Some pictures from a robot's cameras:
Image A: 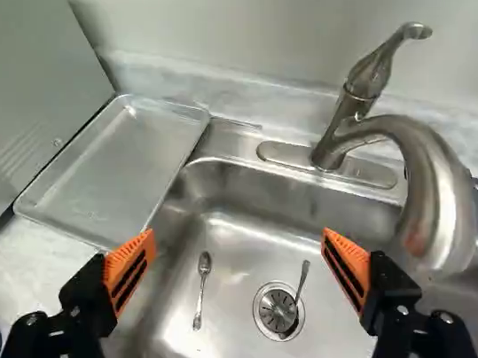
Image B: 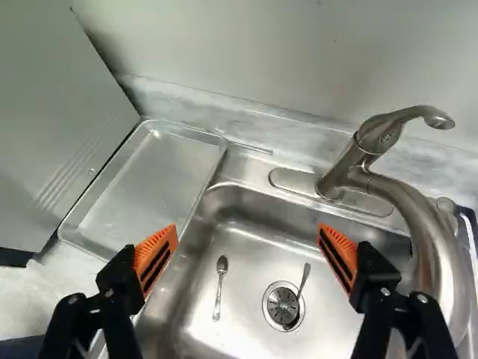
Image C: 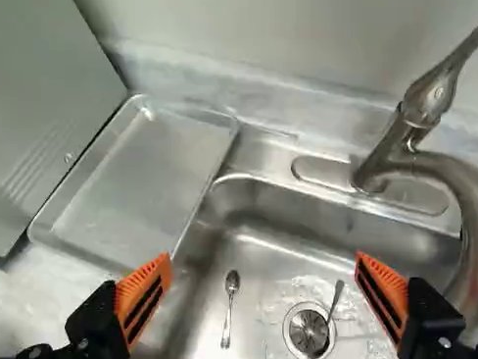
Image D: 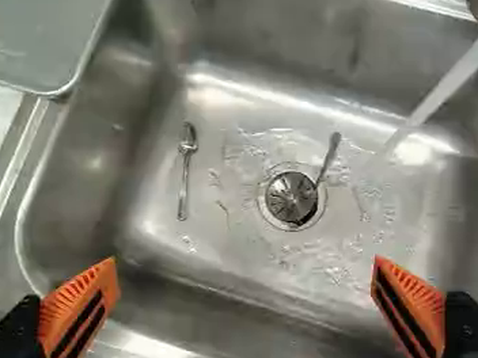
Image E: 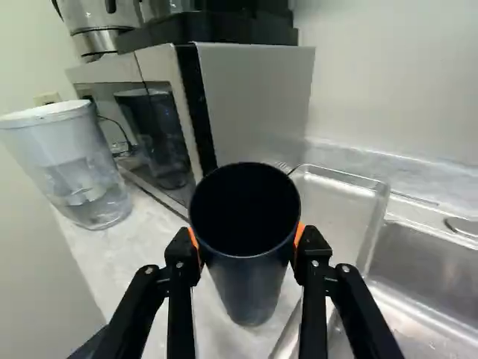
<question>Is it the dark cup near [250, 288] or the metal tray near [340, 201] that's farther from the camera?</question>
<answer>The metal tray</answer>
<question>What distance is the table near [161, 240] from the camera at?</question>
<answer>Around 36.6 cm</answer>
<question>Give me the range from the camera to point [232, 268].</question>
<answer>Around 10.3 cm</answer>
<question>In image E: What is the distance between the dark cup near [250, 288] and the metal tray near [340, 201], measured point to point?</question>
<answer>Around 38.6 cm</answer>
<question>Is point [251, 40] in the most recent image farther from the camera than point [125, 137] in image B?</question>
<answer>No</answer>
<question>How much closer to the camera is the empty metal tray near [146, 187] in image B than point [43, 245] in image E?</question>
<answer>25.0 cm</answer>
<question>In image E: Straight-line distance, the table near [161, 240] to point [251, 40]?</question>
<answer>Around 39.3 cm</answer>
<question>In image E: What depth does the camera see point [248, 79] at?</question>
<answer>Around 25.7 cm</answer>
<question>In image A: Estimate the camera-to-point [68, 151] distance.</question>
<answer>Around 39.5 cm</answer>
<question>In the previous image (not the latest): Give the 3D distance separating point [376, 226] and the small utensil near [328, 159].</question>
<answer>Around 13.0 cm</answer>
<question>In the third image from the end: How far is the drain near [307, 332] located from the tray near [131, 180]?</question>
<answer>Around 45.4 cm</answer>
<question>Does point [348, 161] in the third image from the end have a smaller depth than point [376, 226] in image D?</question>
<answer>Yes</answer>
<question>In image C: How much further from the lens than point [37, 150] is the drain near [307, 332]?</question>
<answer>Around 8.2 cm</answer>
